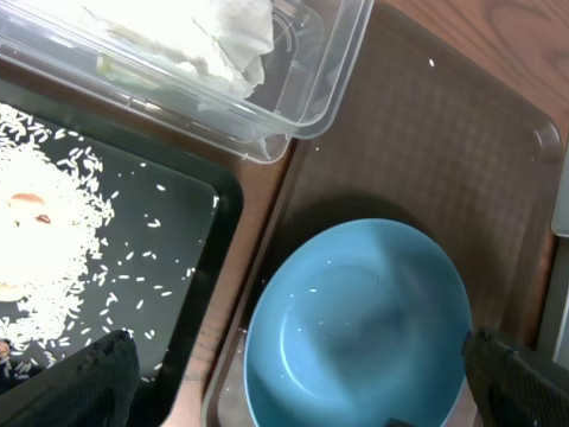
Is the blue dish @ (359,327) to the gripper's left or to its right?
Right.
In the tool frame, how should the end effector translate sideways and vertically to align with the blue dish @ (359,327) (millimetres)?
Right 54 millimetres / down 167 millimetres.
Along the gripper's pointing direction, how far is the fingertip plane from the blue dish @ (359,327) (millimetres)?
190 millimetres.
